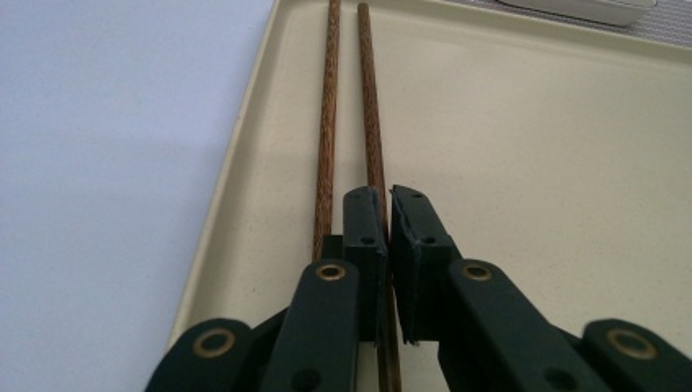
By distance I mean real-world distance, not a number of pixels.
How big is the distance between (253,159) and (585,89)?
0.661ft

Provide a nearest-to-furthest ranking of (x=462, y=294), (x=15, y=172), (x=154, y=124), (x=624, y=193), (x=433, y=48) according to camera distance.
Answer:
(x=462, y=294)
(x=15, y=172)
(x=154, y=124)
(x=624, y=193)
(x=433, y=48)

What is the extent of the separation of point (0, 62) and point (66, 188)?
0.260 ft

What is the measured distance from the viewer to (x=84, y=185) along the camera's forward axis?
118 mm

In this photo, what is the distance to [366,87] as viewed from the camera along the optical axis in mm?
168

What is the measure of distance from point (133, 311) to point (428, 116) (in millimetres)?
141

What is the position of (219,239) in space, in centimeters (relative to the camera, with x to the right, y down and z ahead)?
(-3.8, 1.3, 10.6)

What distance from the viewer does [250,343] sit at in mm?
55

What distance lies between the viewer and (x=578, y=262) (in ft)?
0.44

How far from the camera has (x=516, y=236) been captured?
0.14 meters

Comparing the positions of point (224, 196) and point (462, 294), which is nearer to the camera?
point (462, 294)

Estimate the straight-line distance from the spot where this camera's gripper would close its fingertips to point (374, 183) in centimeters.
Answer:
1.9

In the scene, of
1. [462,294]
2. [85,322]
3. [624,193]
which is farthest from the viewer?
[624,193]

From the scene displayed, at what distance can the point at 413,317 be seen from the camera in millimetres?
78

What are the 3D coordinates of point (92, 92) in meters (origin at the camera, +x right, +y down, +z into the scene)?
(-0.105, -0.043, 0.145)

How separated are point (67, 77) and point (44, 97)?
14 mm

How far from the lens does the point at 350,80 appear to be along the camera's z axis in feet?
0.58

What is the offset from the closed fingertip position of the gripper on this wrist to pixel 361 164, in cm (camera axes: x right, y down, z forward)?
(-0.4, -2.0, 3.1)

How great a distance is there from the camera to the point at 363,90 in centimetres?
17.0

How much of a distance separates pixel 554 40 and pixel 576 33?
0.050 ft

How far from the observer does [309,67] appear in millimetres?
177

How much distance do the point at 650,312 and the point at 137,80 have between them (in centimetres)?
22.1

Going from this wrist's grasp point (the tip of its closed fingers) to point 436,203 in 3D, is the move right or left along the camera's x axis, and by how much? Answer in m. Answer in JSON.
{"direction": "right", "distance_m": 0.025}

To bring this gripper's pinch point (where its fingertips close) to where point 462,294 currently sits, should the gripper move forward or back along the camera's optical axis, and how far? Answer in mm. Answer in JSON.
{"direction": "back", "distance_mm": 51}

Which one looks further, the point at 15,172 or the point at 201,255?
the point at 15,172

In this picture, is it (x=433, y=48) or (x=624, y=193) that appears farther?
(x=433, y=48)

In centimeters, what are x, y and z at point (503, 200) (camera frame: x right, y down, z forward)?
(6.4, 0.2, 14.6)
